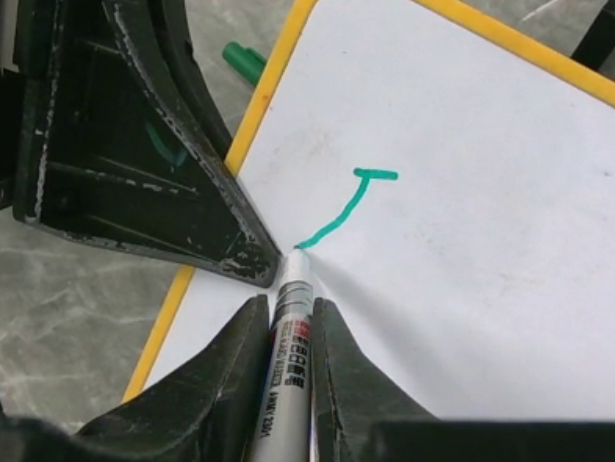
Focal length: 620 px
- depth to the surface at (280, 196): 197 mm.
- camera depth of the surface at (478, 107): 173 mm.
- the white marker at (287, 367) → the surface at (485, 271) length: 89 mm.
- camera-to-white marker at (287, 367) distance: 118 mm.
- distance from camera to the green cap at (246, 60): 316 mm.
- distance the short green stroke at (377, 174) to the green cap at (246, 60): 156 mm.
- Euclidean the surface at (478, 107)–the surface at (280, 196): 66 mm.
- range the surface at (243, 137) to the surface at (543, 360): 115 mm.
